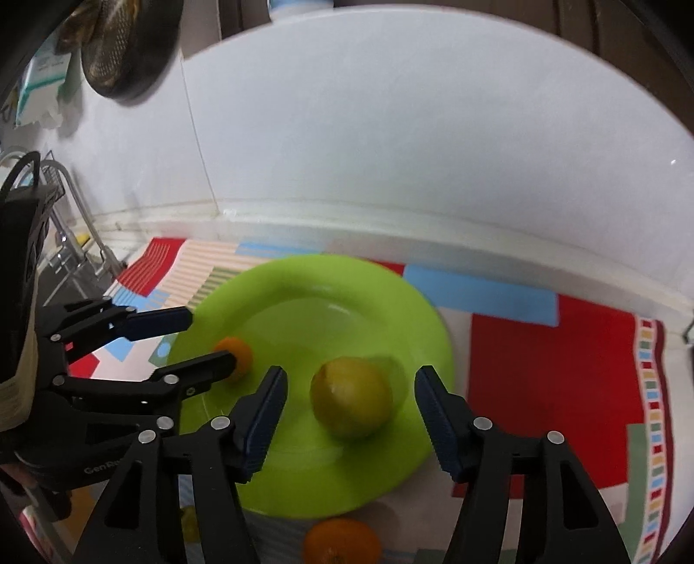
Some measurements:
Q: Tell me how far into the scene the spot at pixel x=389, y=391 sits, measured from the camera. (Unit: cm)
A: 14.0 cm
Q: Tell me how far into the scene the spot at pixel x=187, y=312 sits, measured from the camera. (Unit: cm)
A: 16.5 cm
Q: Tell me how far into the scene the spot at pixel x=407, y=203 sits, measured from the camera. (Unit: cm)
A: 22.5 cm
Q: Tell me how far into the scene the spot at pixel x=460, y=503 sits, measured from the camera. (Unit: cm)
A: 11.8 cm
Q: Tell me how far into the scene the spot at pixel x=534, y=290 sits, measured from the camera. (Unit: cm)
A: 21.2 cm
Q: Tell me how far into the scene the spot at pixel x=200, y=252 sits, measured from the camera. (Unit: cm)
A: 29.6 cm
